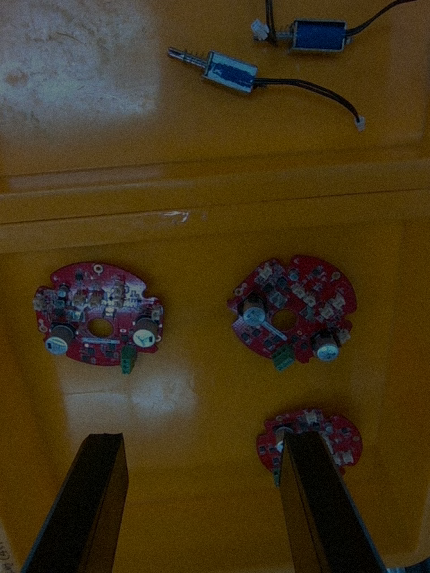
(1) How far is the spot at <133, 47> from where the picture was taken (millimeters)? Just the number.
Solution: 206
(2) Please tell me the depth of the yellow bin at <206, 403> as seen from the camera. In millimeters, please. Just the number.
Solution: 297
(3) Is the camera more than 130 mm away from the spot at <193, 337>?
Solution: yes
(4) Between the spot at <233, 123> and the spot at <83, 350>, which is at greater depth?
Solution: spot at <83, 350>
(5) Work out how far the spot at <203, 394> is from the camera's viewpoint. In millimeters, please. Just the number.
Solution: 294
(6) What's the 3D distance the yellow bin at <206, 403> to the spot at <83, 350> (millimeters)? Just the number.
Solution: 110
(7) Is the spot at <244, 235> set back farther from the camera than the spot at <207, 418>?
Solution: no
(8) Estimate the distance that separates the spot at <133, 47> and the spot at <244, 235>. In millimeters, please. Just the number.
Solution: 134
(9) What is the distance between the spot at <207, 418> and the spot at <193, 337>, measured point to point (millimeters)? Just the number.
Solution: 82
